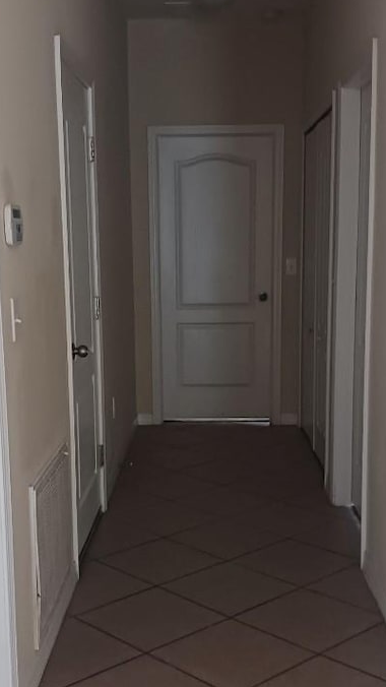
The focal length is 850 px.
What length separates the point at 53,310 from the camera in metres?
2.98

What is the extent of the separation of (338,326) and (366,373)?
0.80 meters

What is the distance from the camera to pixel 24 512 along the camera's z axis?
248 cm

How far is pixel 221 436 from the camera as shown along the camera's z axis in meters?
5.69

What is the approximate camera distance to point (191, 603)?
10.4 feet

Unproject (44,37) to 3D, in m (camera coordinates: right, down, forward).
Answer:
(-0.50, -1.03, 2.89)

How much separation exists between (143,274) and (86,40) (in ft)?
7.26

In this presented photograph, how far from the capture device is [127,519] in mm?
4098

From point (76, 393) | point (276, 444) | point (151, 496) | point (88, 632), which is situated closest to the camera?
point (88, 632)

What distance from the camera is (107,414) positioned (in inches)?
175

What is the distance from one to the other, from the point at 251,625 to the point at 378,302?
127 centimetres

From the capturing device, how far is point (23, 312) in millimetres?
2515

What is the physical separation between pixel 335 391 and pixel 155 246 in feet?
6.95

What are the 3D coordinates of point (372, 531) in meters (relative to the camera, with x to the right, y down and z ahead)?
(0.70, 0.73, 3.30)

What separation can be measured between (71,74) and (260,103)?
8.07 feet

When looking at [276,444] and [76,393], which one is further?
[276,444]

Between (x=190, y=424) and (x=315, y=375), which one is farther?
(x=190, y=424)

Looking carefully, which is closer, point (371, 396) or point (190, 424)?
point (371, 396)

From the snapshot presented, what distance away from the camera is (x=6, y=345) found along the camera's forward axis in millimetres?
2300

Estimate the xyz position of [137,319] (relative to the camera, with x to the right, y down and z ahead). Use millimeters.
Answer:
(-387, -165, 5945)

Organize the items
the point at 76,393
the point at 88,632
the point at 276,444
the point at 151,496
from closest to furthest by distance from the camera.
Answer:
the point at 88,632, the point at 76,393, the point at 151,496, the point at 276,444

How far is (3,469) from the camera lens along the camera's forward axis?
87.1 inches

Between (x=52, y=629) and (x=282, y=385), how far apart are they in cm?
338
